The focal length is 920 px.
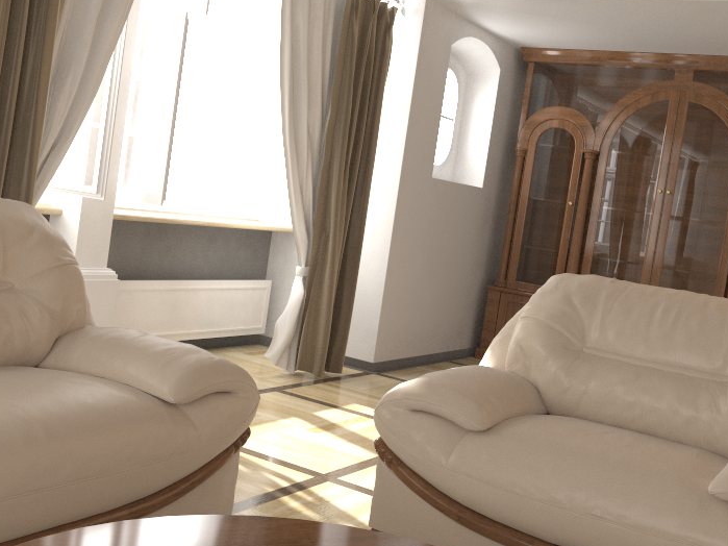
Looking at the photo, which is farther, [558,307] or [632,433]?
[558,307]

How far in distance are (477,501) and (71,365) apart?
3.91ft

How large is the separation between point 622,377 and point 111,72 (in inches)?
99.3

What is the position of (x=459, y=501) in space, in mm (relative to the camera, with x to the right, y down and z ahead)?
(269, 640, 2597)

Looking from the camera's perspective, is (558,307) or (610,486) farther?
(558,307)

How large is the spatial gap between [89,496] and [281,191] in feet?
13.3

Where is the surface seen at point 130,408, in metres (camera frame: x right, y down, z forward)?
(-0.58, 0.34, 2.30)

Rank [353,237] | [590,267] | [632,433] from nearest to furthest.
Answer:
[632,433]
[353,237]
[590,267]

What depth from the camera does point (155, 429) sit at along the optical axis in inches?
91.5

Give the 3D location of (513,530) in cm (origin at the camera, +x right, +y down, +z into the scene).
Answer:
(41, 70, 253)

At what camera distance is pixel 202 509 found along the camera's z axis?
2.58m

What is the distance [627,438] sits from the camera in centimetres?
264

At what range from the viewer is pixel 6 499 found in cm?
194

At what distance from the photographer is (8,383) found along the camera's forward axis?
2.26m

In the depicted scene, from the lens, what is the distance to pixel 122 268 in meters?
5.01

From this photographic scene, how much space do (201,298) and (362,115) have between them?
1.43 m

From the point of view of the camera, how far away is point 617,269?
6350mm

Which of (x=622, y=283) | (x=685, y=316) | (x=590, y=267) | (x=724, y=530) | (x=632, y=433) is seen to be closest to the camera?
(x=724, y=530)

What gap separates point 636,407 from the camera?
112 inches

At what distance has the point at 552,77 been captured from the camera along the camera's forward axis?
21.6 ft

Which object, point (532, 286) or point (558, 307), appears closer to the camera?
point (558, 307)

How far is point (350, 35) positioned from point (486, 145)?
1870 mm

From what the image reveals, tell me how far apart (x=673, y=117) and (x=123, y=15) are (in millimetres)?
3877
